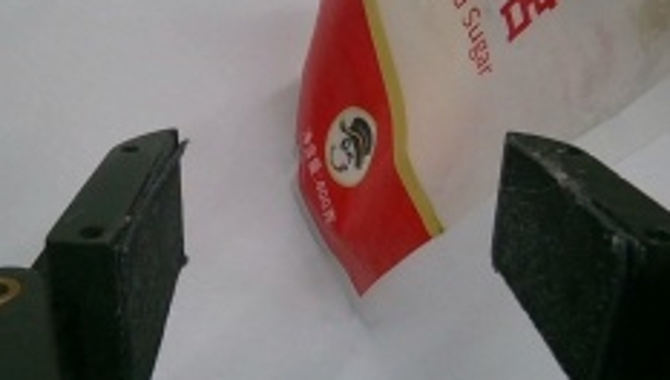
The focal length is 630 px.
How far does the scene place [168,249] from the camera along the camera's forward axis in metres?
0.100

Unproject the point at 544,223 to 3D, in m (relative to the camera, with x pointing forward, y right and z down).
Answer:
(0.093, 0.030, 0.005)

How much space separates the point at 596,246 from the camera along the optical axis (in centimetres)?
8.1

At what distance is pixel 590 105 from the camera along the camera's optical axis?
9.6cm

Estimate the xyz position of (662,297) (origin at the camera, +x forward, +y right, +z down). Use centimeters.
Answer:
(7.7, 3.8, 1.3)

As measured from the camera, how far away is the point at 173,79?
8.42 inches

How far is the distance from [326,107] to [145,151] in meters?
0.092

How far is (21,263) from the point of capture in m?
0.169

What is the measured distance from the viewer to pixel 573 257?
0.284 feet

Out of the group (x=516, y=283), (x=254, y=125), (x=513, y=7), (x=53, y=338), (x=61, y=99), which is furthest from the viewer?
(x=254, y=125)

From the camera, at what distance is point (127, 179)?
8.9 centimetres

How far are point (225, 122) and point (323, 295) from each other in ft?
0.222

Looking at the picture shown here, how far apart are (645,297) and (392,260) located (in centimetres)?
9.0

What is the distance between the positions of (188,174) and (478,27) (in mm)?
104

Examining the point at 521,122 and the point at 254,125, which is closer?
the point at 521,122

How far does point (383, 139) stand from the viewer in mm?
165

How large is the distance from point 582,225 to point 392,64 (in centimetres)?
8.9

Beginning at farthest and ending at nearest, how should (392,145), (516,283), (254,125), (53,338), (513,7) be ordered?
(254,125), (392,145), (513,7), (516,283), (53,338)

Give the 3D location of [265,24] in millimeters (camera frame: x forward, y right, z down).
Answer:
(240, -27, -64)

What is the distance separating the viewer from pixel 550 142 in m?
0.101

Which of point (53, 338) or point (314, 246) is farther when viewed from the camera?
point (314, 246)

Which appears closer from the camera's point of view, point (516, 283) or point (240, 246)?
point (516, 283)
